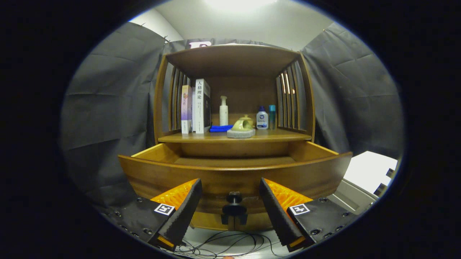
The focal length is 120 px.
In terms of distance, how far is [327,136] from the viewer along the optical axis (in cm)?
80.9

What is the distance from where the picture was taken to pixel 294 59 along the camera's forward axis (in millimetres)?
356

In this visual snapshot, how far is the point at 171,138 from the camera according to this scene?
0.366 m

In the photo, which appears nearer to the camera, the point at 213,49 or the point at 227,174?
the point at 227,174

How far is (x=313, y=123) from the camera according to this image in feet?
1.116

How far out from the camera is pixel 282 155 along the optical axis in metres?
0.484

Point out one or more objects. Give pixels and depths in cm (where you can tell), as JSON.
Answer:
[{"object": "dark knob", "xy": [234, 198]}, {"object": "folded blue cloth", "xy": [220, 128], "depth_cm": 53.0}, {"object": "wooden drawer", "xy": [234, 172], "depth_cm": 16.1}, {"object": "countertop", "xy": [281, 136]}, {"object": "white pump bottle", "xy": [223, 111], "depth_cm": 58.2}]

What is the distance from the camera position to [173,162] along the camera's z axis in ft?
1.366

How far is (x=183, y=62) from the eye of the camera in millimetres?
390

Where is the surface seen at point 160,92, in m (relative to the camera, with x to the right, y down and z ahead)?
(-0.261, -0.172, 0.342)

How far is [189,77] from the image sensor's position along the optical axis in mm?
592

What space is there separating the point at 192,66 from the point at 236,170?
0.558 m

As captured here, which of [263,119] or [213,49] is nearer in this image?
[213,49]

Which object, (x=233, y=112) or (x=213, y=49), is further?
(x=233, y=112)

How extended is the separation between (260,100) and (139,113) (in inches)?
34.91

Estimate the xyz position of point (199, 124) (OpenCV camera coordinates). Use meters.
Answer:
(-0.139, -0.048, 0.483)

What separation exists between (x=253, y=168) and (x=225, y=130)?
0.379 metres

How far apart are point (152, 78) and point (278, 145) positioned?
47.14 inches
